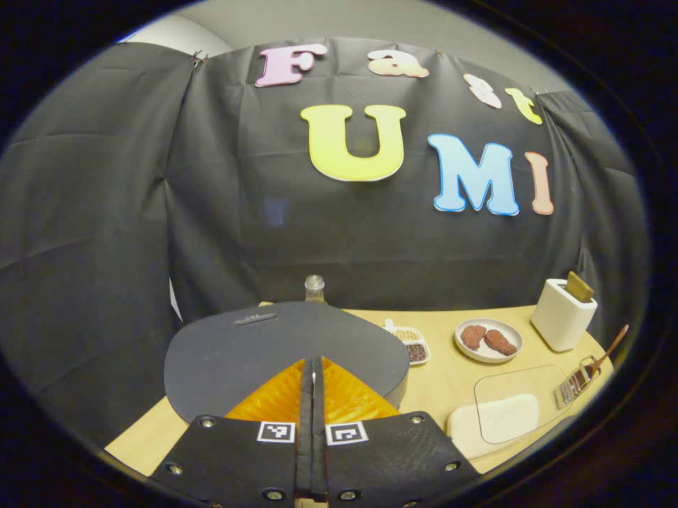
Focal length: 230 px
Query: How distant is the surface at 248,351 from the rice cooker at pixel 285,349 (mm)? Number only.
Result: 35
Query: Depth reading at the surface at 339,109 (mm)? Number only.
Result: 613
Query: please estimate depth for the rice cooker at pixel 285,349
Report lengths in mm. Number only.
Result: 185
Query: Depth estimate for the surface at 246,216, please. Report lengths in mm. Number only.
Result: 684
Query: Estimate the distance between the camera and the surface at 275,177. Report lengths in mm. Number only.
Result: 662
Query: Check whether the surface at 226,169 lies at a greater depth than the surface at 175,375.
Result: Yes
Query: Find the depth of the surface at 416,288. Report lengths in mm. Number only.
Result: 718
